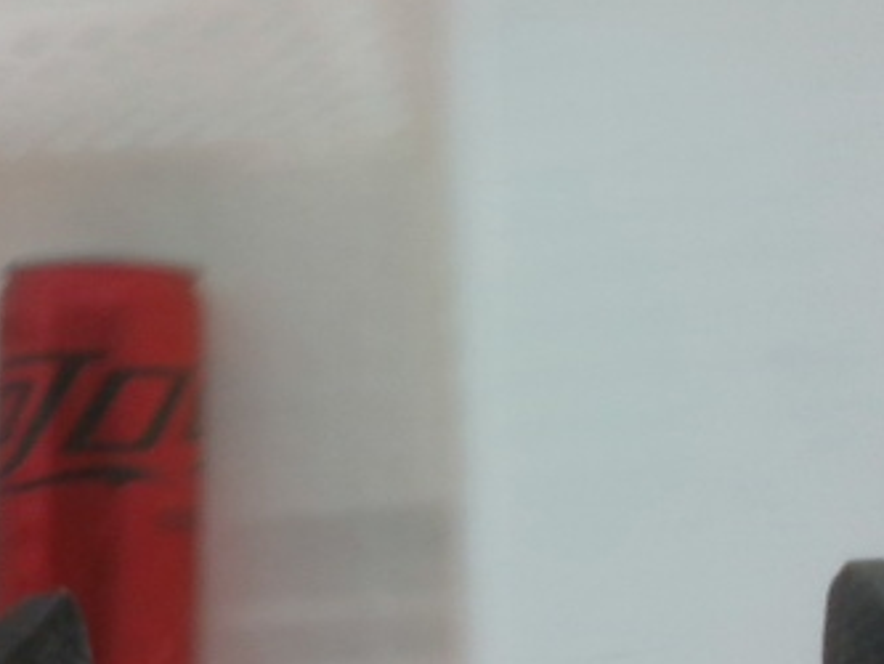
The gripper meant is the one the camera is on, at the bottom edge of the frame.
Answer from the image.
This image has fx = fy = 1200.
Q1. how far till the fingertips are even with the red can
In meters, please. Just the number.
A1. 0.17

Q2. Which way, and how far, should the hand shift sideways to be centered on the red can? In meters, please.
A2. left by 0.09

